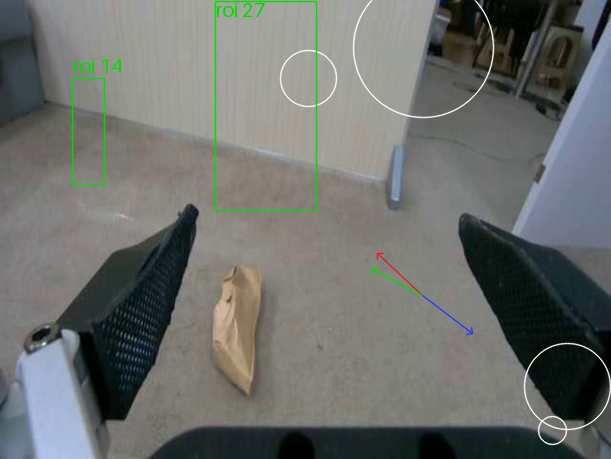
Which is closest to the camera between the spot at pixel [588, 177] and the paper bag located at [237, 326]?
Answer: The paper bag located at [237, 326].
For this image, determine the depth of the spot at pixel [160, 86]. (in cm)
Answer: Approximately 103 cm.
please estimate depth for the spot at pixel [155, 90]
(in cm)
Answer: Approximately 103 cm.
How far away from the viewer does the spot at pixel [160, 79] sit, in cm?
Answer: Approximately 102 cm.
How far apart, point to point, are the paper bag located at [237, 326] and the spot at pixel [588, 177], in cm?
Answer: Approximately 103 cm.
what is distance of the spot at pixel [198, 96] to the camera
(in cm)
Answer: Approximately 103 cm.
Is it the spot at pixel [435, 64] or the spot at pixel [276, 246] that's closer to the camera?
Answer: The spot at pixel [276, 246].
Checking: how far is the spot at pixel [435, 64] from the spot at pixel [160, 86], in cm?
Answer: Approximately 303 cm.
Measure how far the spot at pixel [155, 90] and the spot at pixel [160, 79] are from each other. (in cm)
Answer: Approximately 4 cm.
